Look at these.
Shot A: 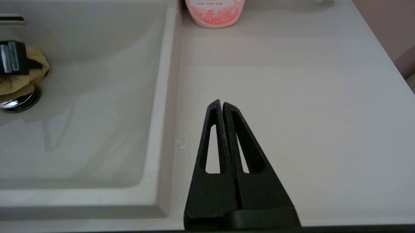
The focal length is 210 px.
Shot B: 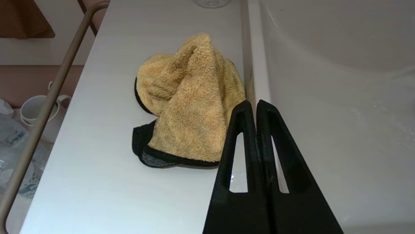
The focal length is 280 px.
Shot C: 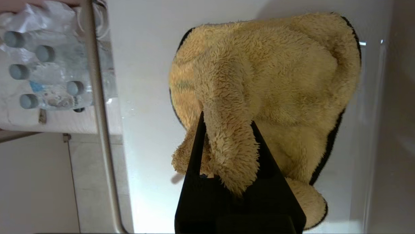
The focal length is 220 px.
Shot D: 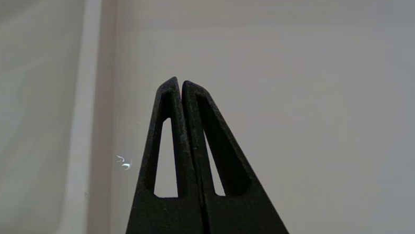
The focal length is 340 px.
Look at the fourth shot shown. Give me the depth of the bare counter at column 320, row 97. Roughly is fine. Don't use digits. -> Thirty-two centimetres
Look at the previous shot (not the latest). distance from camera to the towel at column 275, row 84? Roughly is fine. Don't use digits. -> Fourteen centimetres
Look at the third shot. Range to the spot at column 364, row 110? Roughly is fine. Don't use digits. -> Seventeen centimetres
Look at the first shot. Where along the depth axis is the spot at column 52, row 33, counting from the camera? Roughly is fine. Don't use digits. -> Thirty-eight centimetres
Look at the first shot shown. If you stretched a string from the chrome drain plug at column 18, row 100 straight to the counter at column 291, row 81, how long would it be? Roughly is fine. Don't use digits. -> Forty-eight centimetres
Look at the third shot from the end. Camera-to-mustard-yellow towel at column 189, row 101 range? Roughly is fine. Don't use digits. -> Twenty-seven centimetres
